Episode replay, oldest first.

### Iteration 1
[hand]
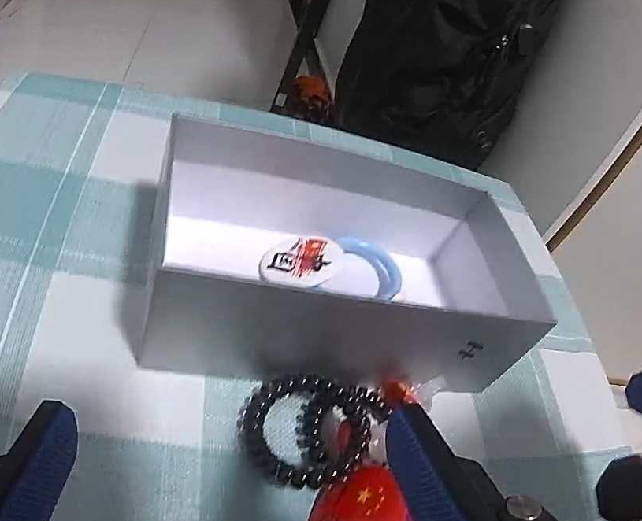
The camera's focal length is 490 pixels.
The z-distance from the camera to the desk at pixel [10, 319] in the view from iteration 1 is 16.9 centimeters.
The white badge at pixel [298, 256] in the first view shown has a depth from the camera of 24.4 centimeters.

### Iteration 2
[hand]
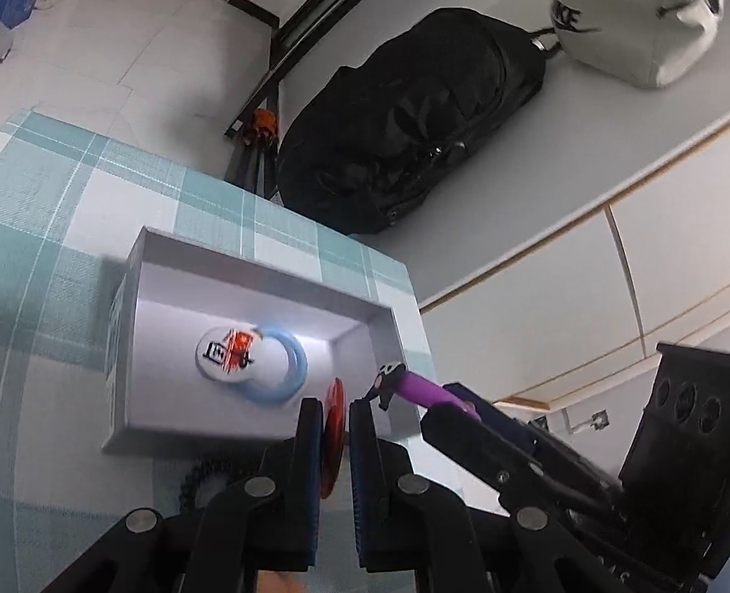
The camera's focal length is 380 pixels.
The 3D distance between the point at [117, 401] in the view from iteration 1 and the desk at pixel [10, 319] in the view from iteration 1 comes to 5.8 centimeters.
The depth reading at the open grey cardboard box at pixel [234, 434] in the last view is 14.2 centimeters.
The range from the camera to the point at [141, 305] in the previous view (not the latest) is 20.3 centimeters.
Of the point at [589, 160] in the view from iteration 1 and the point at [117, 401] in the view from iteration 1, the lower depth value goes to the point at [117, 401] in the view from iteration 1.
